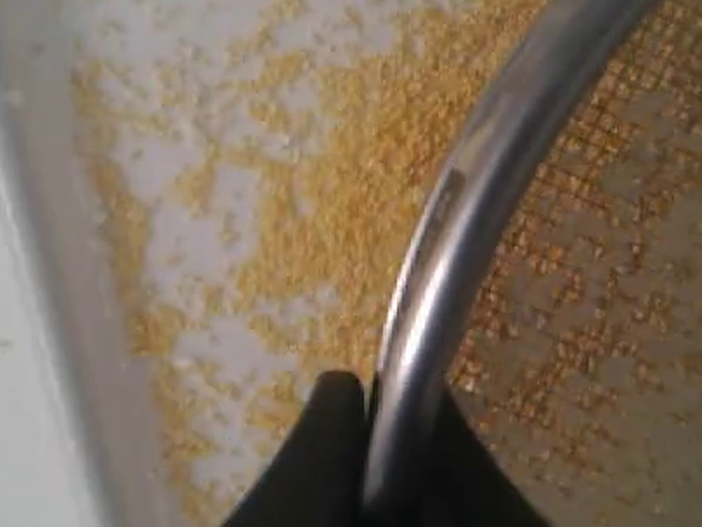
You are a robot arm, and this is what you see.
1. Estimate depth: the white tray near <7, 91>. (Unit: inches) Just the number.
6.8
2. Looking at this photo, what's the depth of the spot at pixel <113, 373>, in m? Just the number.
0.178
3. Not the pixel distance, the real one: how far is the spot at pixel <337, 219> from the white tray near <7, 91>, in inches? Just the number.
2.8
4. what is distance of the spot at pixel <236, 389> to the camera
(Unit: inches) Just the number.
7.3
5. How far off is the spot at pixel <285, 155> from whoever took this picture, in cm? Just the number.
17.9
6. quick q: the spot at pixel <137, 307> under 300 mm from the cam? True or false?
True
